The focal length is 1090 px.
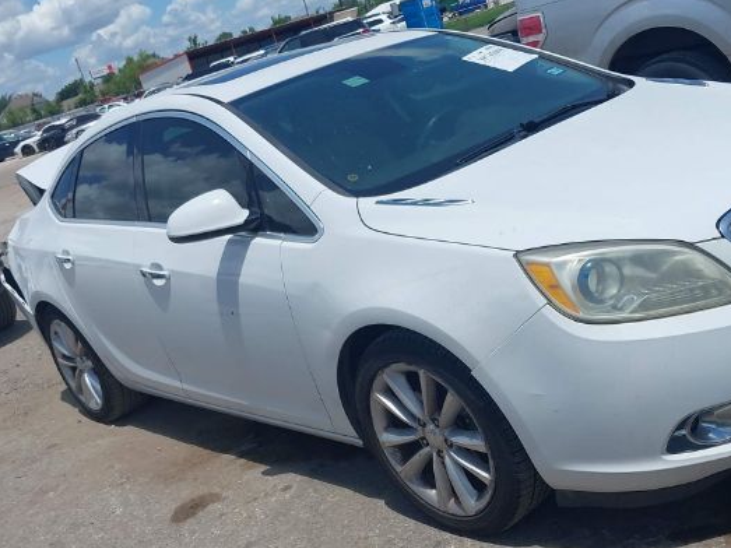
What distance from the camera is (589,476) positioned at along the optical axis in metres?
3.29

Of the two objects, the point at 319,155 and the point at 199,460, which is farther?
the point at 199,460

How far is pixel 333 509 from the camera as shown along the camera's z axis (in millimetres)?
4344

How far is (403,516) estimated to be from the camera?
13.5ft

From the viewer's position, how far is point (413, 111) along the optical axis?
4.47m

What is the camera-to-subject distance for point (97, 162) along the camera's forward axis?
5534mm

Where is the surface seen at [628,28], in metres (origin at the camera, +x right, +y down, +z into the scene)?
(1.83, -1.70, 7.55)

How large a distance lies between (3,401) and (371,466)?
380 centimetres

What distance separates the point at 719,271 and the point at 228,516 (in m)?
2.43

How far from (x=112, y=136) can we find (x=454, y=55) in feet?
5.66

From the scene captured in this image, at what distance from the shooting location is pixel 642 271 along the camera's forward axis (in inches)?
124

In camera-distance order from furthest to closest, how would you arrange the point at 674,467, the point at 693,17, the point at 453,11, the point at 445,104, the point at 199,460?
the point at 453,11 → the point at 693,17 → the point at 199,460 → the point at 445,104 → the point at 674,467

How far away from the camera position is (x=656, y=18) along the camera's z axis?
7.40m

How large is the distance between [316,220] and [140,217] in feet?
4.64

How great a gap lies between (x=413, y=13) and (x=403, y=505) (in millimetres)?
28471

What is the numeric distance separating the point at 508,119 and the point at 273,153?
37.7 inches

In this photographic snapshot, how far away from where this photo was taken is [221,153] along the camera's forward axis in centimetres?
448

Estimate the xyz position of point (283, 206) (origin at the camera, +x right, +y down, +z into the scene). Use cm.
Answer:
(-31, -25, 414)

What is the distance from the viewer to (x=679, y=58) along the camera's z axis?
7.47m

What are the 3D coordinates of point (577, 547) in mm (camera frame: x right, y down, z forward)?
(704, 906, 3550)

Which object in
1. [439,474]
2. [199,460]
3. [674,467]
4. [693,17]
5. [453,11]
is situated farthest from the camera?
[453,11]
